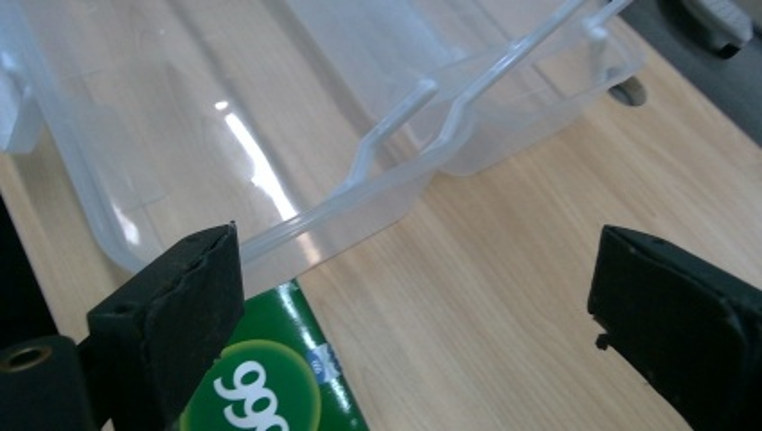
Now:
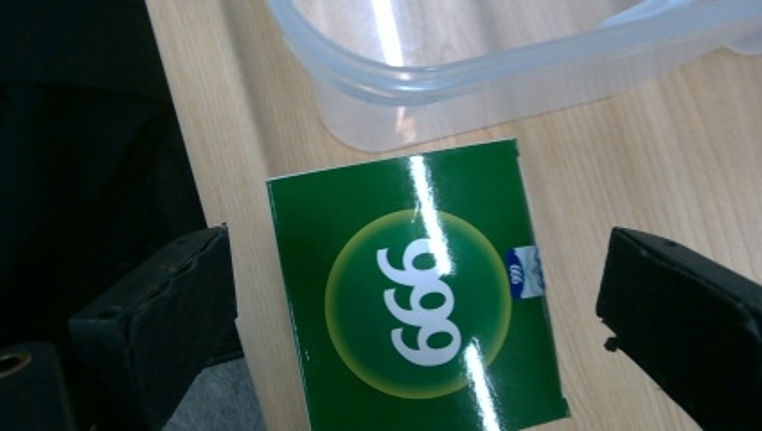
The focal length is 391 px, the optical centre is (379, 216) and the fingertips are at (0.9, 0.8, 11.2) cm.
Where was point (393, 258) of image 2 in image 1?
[226, 382]
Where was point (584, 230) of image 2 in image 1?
[410, 319]
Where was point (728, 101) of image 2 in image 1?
[475, 203]
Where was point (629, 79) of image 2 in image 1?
[405, 205]
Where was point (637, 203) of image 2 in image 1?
[441, 287]
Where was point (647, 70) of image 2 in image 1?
[414, 196]
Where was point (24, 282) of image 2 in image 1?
out of view
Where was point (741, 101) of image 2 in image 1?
[483, 201]
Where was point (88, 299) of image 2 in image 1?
out of view
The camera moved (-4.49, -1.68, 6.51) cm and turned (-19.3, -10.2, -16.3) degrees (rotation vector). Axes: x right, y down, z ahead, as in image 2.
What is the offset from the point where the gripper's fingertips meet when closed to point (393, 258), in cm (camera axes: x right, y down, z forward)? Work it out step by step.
In image 1: (226, 382)
Lens distortion: small
Corrected for the turn = (226, 382) rotated by (19.3, 10.2, 16.3) degrees = (290, 204)
Parallax in x = 290 - 393 = -103 px
Pixels from centre = 290 - 379 = -89 px
Depth = (focal length · move right - pixels from centre · move ahead) / parallax = (391 · (-4.49) - (-89) · 6.51) / (-103) = (-1755.59 - (-579.39)) / (-103) = -1176.2 / (-103) = 11.4 cm
Right of the camera = (x - centre x) · depth / focal length = (393 - 379) · 11.4 / 391 = 0.4 cm
Down from the camera = (y - centre y) · depth / focal length = (258 - 216) · 11.4 / 391 = 1.2 cm
Offset = (right, down, depth) - fingertips = (0.4, 1.2, 11.4) - (0.9, 0.8, 11.2) = (-0.5, 0.4, 0.2) cm
Between the fingers? yes
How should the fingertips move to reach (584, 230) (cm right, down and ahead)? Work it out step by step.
In image 1: (410, 319)
Lens distortion: small
Corrected for the turn = (410, 319) rotated by (19.3, 10.2, 16.3) degrees = (468, 202)
Parallax in x = 468 - 584 = -116 px
Pixels from centre = 468 - 379 = 89 px
Depth = (focal length · move right - pixels from centre · move ahead) / parallax = (391 · (-4.49) - 89 · 6.51) / (-116) = (-1755.59 - 579.39) / (-116) = -2334.98 / (-116) = 20.1 cm
Right of the camera = (x - centre x) · depth / focal length = (584 - 379) · 20.1 / 391 = 10.5 cm
Down from the camera = (y - centre y) · depth / focal length = (230 - 216) · 20.1 / 391 = 0.7 cm
Offset = (right, down, depth) - fingertips = (10.5, 0.7, 20.1) - (0.9, 0.8, 11.2) = (9.6, -0.1, 8.9) cm
Between the fingers? no
